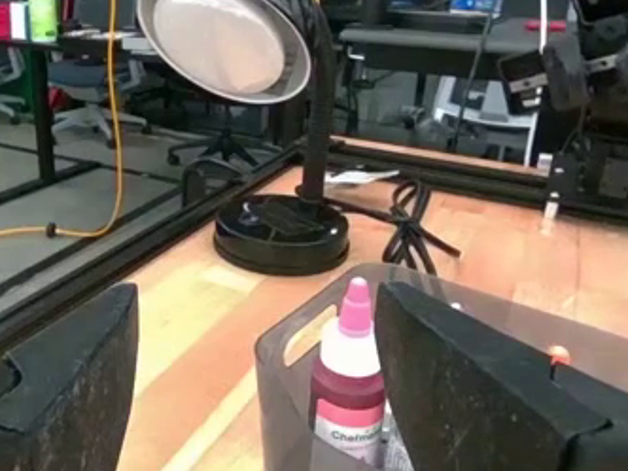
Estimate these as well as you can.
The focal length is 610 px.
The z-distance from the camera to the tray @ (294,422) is 26.7 centimeters.
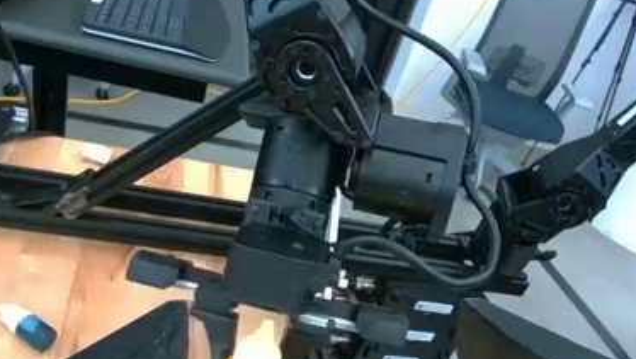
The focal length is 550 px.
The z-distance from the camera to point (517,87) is 266.2 centimeters.
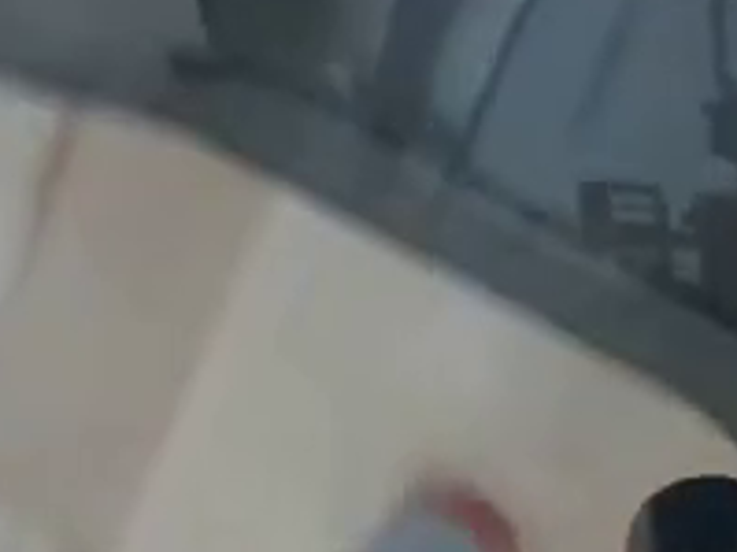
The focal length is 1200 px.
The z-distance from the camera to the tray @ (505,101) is 26.6 centimeters.
